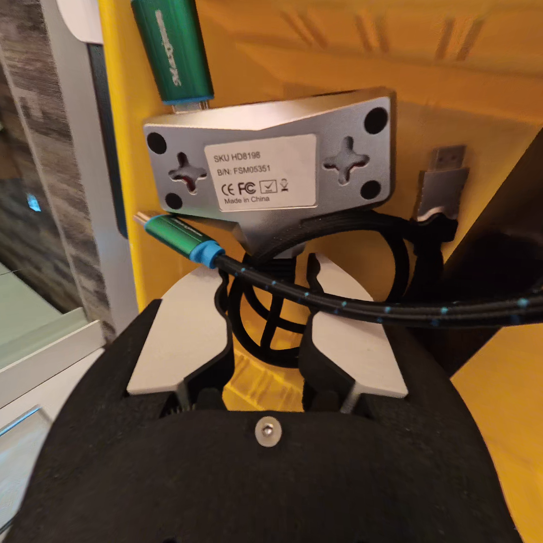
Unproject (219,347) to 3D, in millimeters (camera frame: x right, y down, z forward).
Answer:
(-17, 24, 72)

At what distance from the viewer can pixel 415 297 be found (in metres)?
0.129

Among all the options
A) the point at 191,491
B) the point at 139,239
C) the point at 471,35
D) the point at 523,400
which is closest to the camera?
the point at 191,491

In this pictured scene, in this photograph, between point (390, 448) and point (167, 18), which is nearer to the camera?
point (390, 448)

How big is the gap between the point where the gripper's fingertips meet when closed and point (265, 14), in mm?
103

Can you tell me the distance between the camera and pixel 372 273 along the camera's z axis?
15.9cm

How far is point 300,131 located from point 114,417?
98 millimetres

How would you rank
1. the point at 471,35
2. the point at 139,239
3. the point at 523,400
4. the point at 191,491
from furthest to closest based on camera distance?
the point at 523,400 > the point at 139,239 > the point at 471,35 > the point at 191,491

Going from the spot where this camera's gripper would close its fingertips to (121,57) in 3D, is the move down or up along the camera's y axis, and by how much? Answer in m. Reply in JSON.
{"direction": "up", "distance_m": 0.062}

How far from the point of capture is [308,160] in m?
0.083

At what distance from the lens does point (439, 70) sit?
0.269ft

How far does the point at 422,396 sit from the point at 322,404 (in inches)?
1.07

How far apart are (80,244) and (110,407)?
2678 mm

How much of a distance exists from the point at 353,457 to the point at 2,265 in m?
5.631

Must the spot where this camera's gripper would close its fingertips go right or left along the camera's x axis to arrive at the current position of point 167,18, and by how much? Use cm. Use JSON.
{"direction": "left", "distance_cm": 3.0}

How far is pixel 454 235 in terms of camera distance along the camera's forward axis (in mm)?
122

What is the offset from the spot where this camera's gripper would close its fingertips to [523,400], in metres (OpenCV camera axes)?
(0.161, 0.090, 0.001)

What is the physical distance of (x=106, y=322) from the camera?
2.575m

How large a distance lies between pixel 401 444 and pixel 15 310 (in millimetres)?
4566

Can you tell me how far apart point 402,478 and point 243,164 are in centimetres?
9.7

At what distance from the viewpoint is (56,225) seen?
2182mm

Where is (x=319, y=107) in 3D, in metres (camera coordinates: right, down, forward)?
(0.016, -0.054, 0.075)

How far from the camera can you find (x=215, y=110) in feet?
0.262

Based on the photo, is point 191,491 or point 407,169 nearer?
point 191,491

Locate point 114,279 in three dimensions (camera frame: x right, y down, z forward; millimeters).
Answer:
(-250, 13, 363)

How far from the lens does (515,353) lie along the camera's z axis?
137 millimetres
